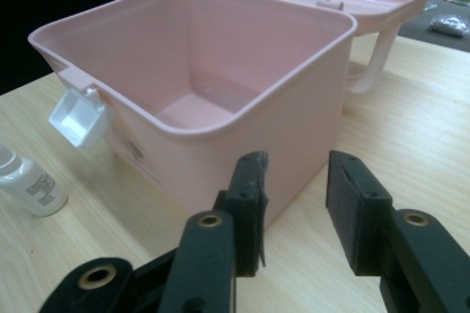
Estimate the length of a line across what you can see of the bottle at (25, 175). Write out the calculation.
Physical size ≈ 3.2 cm
Edge pixels: (10, 195), (35, 163)
Apparent size = √((35 - 10)² + (195 - 163)²) = 41 px
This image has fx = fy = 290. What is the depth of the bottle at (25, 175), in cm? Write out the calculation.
Depth = focal length · physical size / apparent size = 290 · 3.2 / 41 = 22.6 cm
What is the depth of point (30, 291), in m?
0.215
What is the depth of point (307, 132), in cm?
20.9
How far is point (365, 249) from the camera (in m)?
0.076
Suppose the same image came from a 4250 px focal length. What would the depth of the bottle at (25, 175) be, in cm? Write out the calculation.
Depth = focal length · physical size / apparent size = 4250 · 3.2 / 41 = 331.7 cm
